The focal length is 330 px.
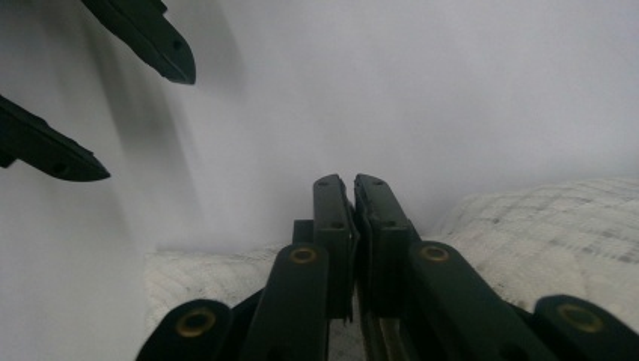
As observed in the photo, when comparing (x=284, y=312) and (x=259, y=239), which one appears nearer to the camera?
(x=284, y=312)

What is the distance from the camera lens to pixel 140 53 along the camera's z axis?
106mm

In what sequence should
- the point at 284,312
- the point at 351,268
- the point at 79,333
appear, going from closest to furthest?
the point at 284,312
the point at 351,268
the point at 79,333

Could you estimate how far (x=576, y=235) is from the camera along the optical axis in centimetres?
11.2

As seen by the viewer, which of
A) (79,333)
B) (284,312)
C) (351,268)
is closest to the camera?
(284,312)

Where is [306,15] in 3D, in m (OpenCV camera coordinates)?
(-0.005, -0.071, 0.141)

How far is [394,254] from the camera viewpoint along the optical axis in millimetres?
75

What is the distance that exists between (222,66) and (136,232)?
0.07 m

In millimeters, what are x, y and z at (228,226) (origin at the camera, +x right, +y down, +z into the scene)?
(-35, 18, 126)

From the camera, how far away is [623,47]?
0.446ft

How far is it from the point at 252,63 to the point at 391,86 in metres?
0.06

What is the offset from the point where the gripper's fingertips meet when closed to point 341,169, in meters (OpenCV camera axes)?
(0.000, -0.011, 0.017)

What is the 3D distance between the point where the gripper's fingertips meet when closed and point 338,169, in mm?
20

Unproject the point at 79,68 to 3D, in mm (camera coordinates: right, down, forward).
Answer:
(-101, -47, 137)

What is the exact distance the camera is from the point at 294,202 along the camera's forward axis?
12.7 cm

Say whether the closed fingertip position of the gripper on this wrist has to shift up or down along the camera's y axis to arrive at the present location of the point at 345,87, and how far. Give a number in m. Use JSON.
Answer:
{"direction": "up", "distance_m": 0.045}

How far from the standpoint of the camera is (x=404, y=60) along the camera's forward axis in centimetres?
13.7

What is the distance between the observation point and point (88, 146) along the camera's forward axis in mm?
131

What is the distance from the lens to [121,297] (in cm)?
12.2

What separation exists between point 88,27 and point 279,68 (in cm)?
8.6

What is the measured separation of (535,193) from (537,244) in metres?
0.04

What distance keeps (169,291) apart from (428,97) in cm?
12.3

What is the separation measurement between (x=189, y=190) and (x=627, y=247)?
0.532 ft

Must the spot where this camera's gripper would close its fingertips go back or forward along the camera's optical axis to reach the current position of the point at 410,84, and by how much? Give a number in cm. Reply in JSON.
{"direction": "forward", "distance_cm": 2.3}

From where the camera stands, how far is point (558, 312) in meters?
0.06

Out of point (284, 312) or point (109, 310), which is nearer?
point (284, 312)
